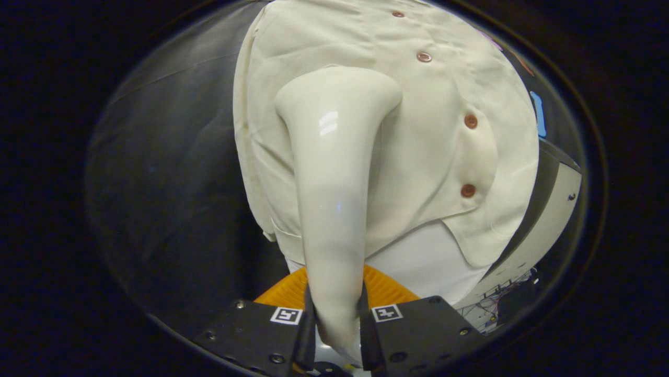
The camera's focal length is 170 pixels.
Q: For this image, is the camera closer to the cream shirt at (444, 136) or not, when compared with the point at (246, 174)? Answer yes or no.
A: yes
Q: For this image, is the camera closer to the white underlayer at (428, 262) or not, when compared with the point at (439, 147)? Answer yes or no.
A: no
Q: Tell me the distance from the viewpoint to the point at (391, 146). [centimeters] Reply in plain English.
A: The z-distance from the camera to the point at (391, 146) is 14.3 cm.
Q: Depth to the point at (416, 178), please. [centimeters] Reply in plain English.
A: The camera sees the point at (416, 178) at a depth of 14.9 cm.
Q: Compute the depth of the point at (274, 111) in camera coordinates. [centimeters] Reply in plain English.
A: Looking through the camera, the point at (274, 111) is about 14.3 cm away.
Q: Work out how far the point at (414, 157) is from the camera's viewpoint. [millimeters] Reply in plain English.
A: Relative to the camera, the point at (414, 157) sits at a depth of 141 mm.
